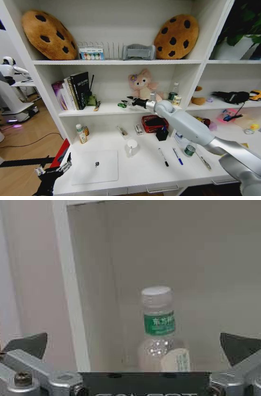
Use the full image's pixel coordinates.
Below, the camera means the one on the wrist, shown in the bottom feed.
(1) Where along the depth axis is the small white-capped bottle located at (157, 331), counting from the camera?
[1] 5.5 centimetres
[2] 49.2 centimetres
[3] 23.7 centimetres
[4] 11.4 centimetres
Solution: 2
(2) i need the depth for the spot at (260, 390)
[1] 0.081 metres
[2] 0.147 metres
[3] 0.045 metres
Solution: 2
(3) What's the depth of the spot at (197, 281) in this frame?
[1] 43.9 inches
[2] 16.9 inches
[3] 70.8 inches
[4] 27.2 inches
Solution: 4
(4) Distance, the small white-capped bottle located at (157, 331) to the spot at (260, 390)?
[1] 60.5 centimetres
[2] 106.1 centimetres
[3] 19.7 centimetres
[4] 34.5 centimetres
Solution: 4
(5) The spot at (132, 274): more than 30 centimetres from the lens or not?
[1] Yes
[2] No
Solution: 1
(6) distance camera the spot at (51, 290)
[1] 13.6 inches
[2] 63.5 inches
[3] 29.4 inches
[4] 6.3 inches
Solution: 3
